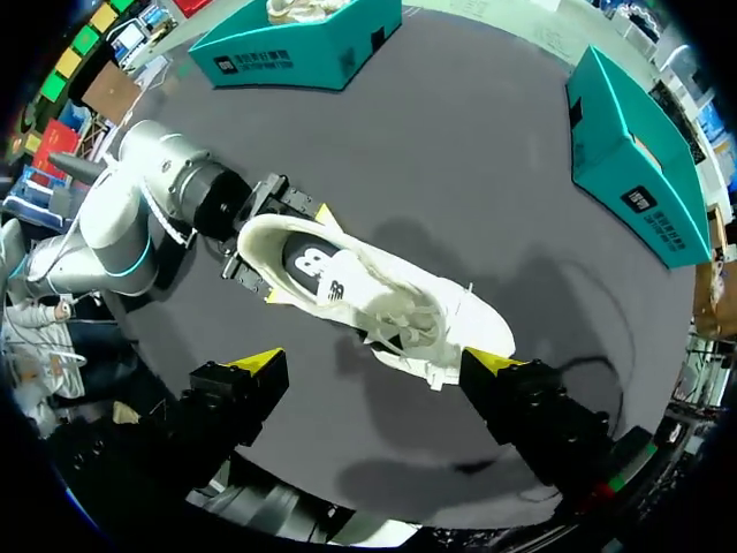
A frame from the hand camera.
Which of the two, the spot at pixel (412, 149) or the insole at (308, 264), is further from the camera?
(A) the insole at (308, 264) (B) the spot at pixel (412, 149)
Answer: B
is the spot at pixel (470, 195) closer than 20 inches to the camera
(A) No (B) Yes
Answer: B
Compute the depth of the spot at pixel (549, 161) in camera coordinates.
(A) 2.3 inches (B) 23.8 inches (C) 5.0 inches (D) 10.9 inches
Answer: D
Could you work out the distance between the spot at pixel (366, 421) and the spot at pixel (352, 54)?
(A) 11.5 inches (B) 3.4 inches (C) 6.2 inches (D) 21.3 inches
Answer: D
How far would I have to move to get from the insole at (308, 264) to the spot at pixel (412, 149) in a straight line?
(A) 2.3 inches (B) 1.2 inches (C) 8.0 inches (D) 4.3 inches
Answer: C
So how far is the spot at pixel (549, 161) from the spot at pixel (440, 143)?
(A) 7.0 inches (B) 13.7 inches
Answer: A
